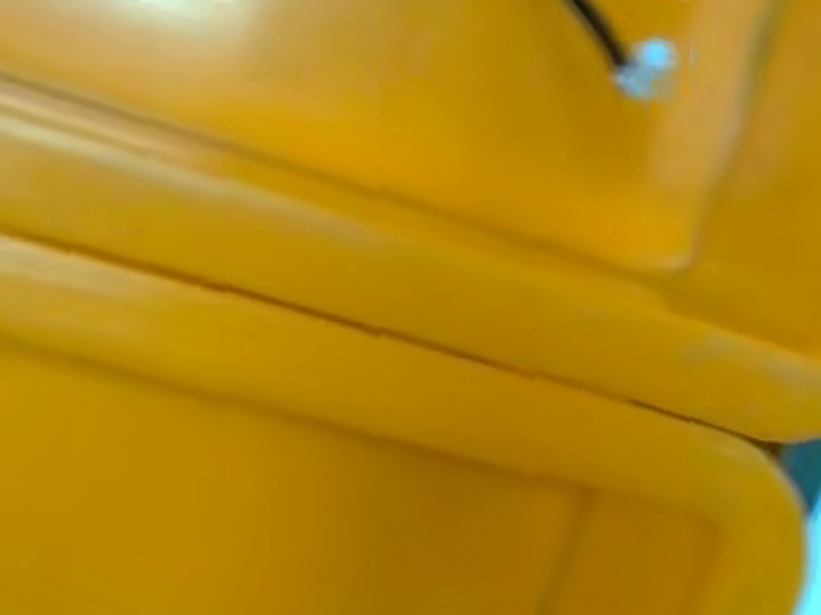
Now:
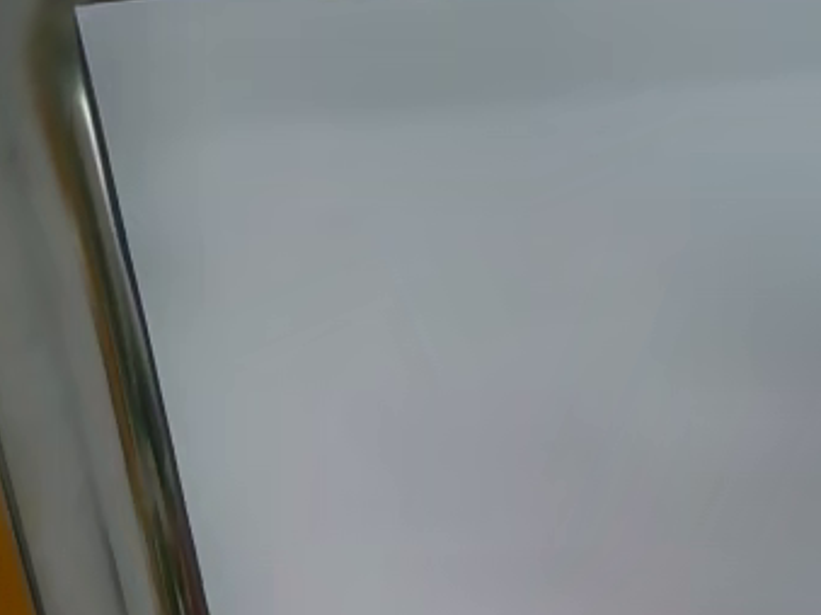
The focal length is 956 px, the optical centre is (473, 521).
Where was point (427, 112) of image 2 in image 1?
out of view
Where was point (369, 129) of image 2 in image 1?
out of view
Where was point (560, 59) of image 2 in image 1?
out of view
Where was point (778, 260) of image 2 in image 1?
out of view
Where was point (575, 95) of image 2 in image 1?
out of view
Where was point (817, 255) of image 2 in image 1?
out of view
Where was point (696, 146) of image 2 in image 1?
out of view
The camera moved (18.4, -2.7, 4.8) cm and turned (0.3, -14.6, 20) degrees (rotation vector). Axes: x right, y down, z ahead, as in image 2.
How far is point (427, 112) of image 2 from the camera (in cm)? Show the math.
Match in image 1: out of view, so can't triangulate
Depth by eye ~ 14.8 cm
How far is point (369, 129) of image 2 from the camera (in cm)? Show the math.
Match in image 1: out of view, so can't triangulate
Depth by eye ~ 14.8 cm
